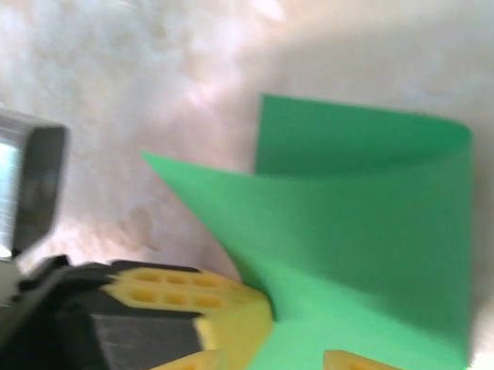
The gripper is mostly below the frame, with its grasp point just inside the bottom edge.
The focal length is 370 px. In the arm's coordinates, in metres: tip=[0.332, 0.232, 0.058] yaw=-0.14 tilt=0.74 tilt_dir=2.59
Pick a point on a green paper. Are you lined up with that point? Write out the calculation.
Green paper: pixel (347, 224)
Where the gripper would land if lowered straight down: (356, 312)
Offset right in the image ≈ -0.004 m
Offset up in the image ≈ 0.031 m
Image right, in the arm's axes = (cos(yaw), sin(yaw)) = (cos(-0.14), sin(-0.14)) = (0.990, -0.140)
Image up, in the arm's axes = (-sin(yaw), cos(yaw)) = (0.140, 0.990)
Move = offset right * image right + offset up * image up = -0.004 * (0.990, -0.140) + 0.031 * (0.140, 0.990) = (0.000, 0.031) m
Goal = tip + move = (0.332, 0.232) + (0.000, 0.031) = (0.332, 0.263) m
Distance to move = sqrt(0.000^2 + 0.031^2) = 0.031 m
Lined up (within 0.02 m)? 0.031 >= 0.02, so no
